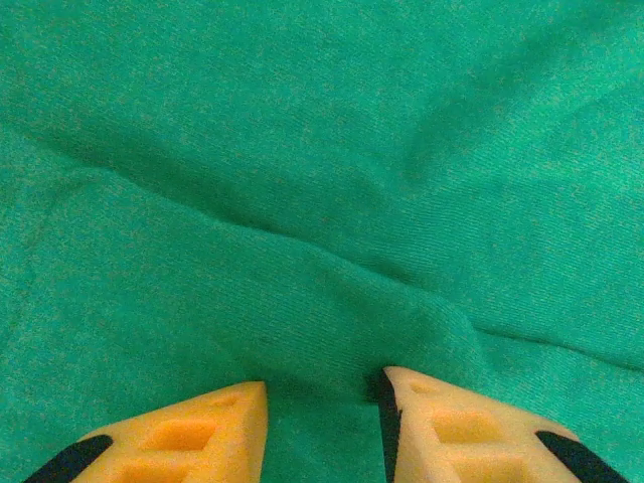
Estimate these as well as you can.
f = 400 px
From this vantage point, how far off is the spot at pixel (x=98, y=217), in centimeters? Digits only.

8.0

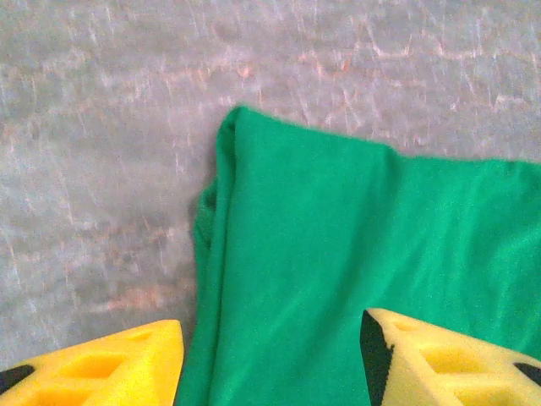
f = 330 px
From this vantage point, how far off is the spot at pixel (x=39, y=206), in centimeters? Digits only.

14.6

